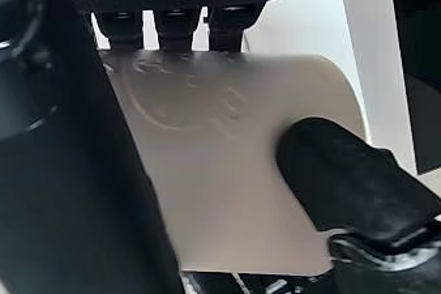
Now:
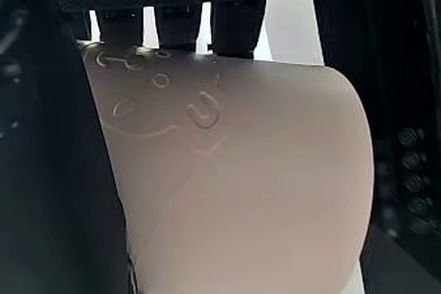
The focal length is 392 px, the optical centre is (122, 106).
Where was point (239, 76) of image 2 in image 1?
moved
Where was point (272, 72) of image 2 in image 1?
moved
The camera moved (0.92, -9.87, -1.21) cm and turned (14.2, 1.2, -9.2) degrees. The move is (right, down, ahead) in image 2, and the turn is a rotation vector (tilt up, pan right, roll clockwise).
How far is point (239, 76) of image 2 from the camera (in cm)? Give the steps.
Match in image 1: it moved, so can't triangulate
Depth ≈ 11.4 cm
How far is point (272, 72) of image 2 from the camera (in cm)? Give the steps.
Match in image 1: it moved, so can't triangulate
Depth ≈ 11.7 cm
